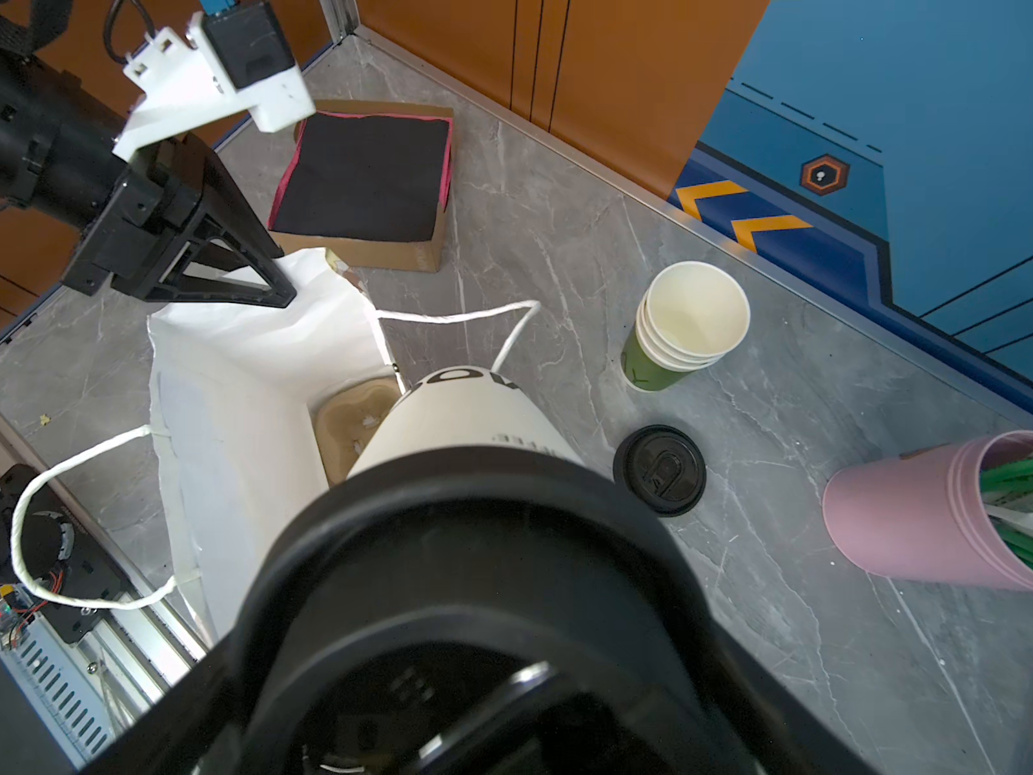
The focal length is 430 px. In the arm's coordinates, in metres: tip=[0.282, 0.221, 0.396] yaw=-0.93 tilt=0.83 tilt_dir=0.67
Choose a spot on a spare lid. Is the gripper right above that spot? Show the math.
Spare lid: pixel (658, 470)
Going straight down, the gripper lands at: (489, 573)
Offset right in the picture ≈ 0.174 m
Offset up in the picture ≈ 0.094 m
Picture right, in the arm's axes = (cos(yaw), sin(yaw)) = (cos(-0.93), sin(-0.93)) = (0.598, -0.802)
Picture up, in the arm's axes = (-sin(yaw), cos(yaw)) = (0.802, 0.598)
Move = offset right × picture right + offset up × picture up = 0.174 × (0.598, -0.802) + 0.094 × (0.802, 0.598) = (0.179, -0.083) m
Target = tip + move = (0.282, 0.221) + (0.179, -0.083) = (0.461, 0.138) m
Distance to move = √(0.179² + (-0.083)²) = 0.197 m
Lined up (within 0.02 m)? 0.197 ≥ 0.02, so no
